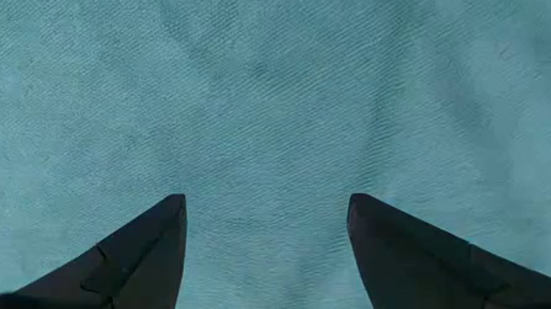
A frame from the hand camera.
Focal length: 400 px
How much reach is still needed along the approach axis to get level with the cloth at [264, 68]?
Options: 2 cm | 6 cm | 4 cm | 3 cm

4 cm

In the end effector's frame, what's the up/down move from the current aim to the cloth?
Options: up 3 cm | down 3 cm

up 3 cm

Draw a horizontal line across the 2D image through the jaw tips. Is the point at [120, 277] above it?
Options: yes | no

no

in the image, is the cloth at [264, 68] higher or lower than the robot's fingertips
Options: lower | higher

higher

